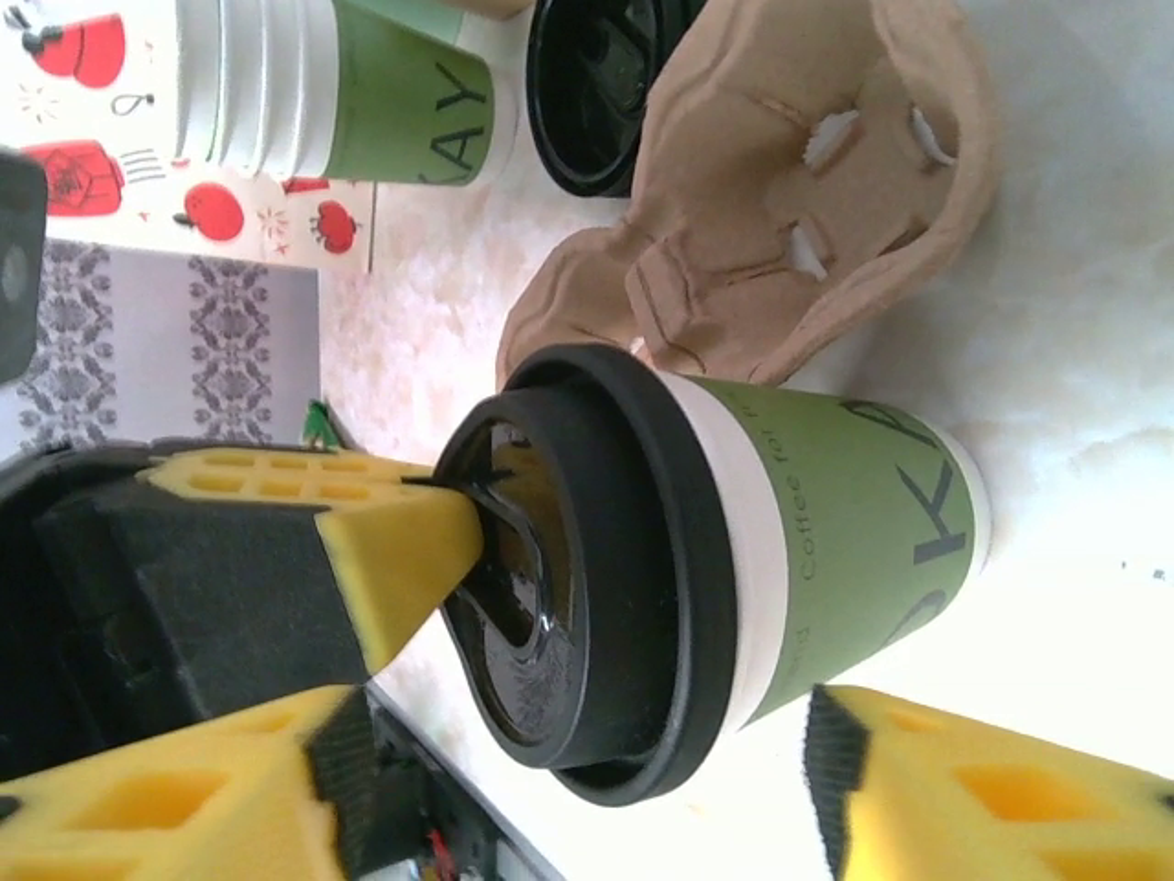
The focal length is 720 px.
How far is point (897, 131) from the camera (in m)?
0.201
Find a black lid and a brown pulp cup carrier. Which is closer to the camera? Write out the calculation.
Black lid: pixel (593, 623), depth ≈ 10.7 cm
Brown pulp cup carrier: pixel (817, 166), depth ≈ 21.9 cm
Compare the depths: 10.7 < 21.9
Closer to the camera: black lid
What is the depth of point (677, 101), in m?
0.208
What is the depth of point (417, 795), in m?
0.490
